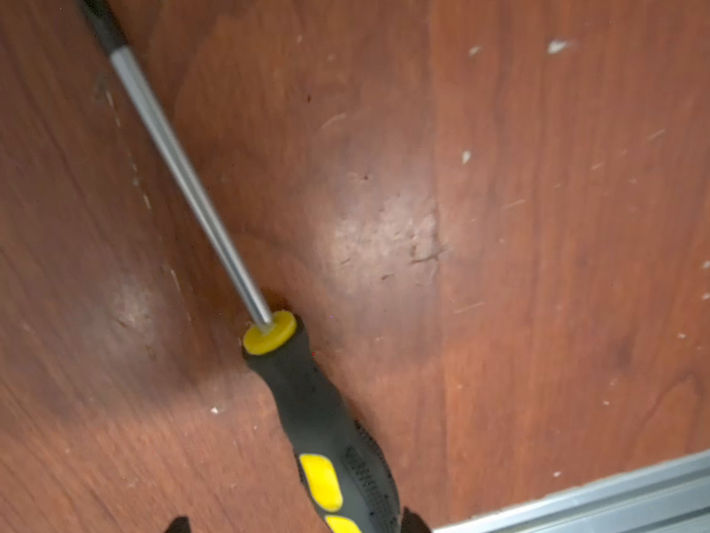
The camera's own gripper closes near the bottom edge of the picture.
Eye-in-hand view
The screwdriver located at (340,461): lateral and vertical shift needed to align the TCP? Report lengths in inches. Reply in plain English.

Jog 0.4 in right and 0.0 in up.

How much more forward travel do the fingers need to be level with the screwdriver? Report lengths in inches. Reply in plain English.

The screwdriver is 0.7 in ahead.

